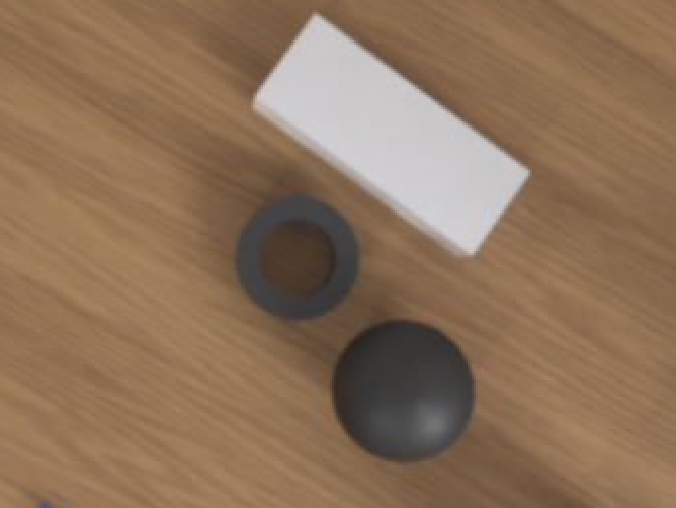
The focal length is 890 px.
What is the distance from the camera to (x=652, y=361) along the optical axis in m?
0.398

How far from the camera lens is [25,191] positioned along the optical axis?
1.199 feet

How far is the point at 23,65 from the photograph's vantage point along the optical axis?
36.6cm

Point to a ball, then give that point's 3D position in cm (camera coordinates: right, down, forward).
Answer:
[403,391], at (2.4, 5.1, 32.7)

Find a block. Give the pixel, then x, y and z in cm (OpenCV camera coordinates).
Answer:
(389,138), at (2.0, -4.7, 36.1)

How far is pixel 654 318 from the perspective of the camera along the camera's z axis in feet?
1.307

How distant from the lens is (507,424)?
1.276ft

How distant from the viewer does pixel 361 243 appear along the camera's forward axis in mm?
383
